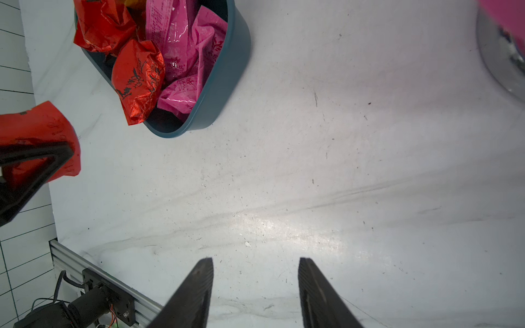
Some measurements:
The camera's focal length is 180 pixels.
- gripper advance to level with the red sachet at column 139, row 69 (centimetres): 15.2
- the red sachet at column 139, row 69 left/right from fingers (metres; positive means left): 0.126
